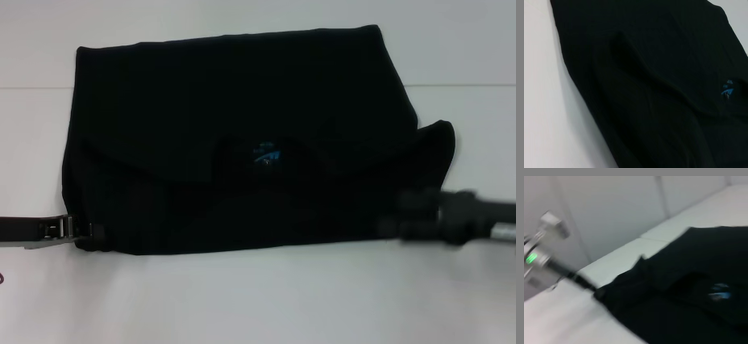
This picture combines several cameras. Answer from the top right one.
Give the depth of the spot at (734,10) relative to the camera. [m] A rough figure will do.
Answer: 0.72 metres.
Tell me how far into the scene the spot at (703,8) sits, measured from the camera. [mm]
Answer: 526 millimetres.
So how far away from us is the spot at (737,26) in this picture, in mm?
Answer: 650 millimetres.
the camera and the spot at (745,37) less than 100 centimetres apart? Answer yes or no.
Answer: Yes.
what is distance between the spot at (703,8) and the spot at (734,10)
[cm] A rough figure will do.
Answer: 26 centimetres.
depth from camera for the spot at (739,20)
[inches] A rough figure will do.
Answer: 28 inches.
